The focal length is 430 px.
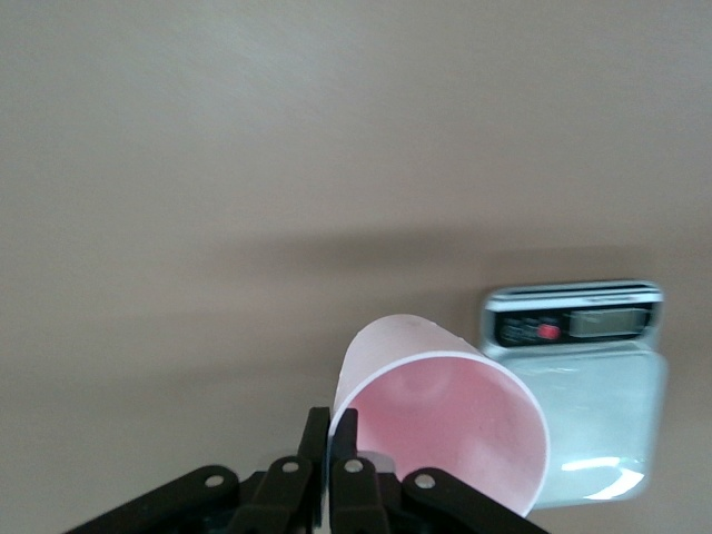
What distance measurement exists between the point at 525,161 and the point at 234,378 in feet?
0.944

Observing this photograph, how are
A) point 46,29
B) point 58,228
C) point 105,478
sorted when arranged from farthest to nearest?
1. point 105,478
2. point 58,228
3. point 46,29

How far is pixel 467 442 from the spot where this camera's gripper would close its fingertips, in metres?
0.068

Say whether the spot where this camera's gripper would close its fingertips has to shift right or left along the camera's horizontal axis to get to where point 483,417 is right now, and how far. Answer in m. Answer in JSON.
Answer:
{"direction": "right", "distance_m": 0.066}

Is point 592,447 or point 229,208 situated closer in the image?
point 229,208

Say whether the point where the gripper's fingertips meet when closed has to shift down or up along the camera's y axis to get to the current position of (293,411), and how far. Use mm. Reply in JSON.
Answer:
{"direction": "down", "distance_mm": 57}

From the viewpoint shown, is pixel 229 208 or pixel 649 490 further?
pixel 649 490

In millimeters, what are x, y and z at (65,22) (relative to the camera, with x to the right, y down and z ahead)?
(-188, -159, 273)

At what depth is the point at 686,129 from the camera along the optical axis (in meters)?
0.331

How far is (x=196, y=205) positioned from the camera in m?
0.313

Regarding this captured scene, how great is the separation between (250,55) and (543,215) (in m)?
0.246

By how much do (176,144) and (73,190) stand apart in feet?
0.263

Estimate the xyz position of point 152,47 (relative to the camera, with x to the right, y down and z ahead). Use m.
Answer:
(-0.136, -0.148, 0.281)

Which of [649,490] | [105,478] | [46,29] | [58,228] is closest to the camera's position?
[46,29]

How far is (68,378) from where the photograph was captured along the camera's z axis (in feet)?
1.115

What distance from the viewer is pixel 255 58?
289mm

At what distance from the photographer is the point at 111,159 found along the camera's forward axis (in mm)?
298

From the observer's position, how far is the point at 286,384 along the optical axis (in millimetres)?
360

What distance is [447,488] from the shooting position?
0.106 metres

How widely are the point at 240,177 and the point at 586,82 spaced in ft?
0.862

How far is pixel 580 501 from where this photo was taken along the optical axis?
386 millimetres

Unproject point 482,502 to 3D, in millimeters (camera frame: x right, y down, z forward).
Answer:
(29, 54, 101)

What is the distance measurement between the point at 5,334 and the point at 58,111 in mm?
173

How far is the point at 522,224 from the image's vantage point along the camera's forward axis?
340 millimetres

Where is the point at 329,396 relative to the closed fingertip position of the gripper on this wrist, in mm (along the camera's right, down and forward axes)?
(-15, 44, 203)

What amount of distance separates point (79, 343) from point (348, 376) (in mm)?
266

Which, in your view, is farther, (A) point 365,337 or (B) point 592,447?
(B) point 592,447
